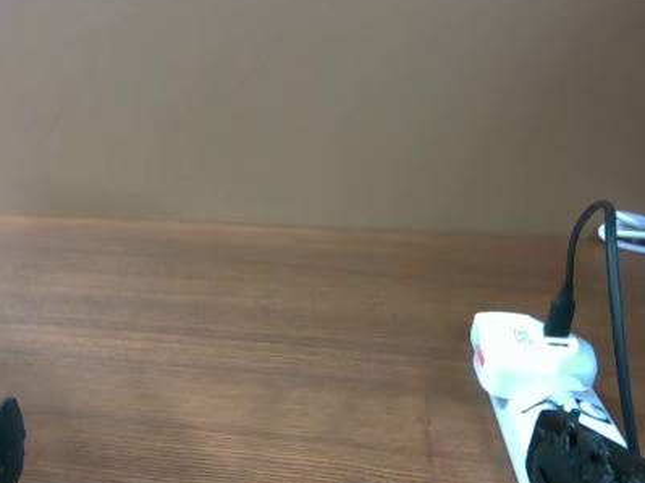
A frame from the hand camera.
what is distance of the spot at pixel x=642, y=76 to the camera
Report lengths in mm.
About 571 mm
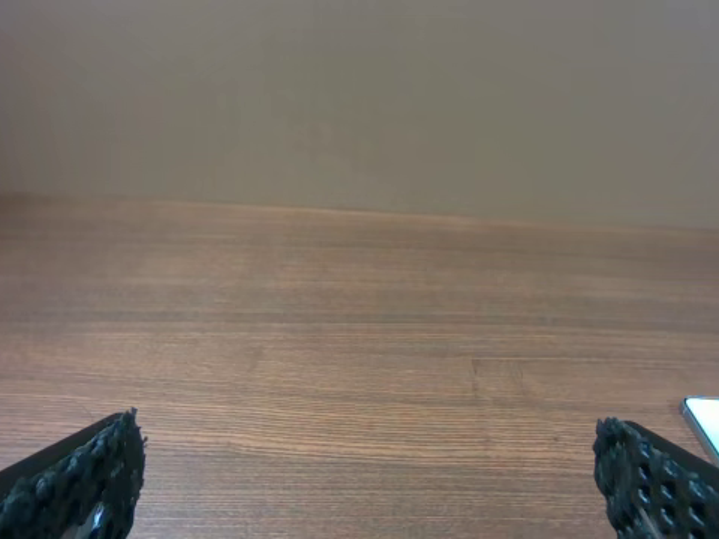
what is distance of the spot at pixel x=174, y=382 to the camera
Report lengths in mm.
About 352 mm
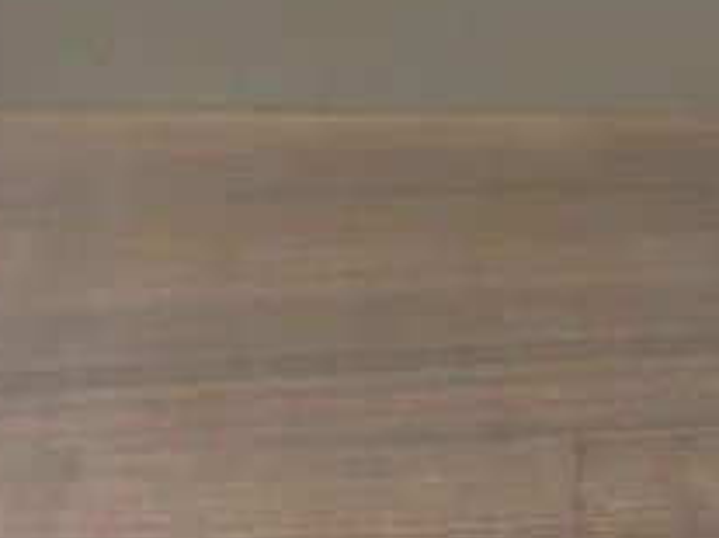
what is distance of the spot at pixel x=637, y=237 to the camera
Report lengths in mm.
About 510 mm
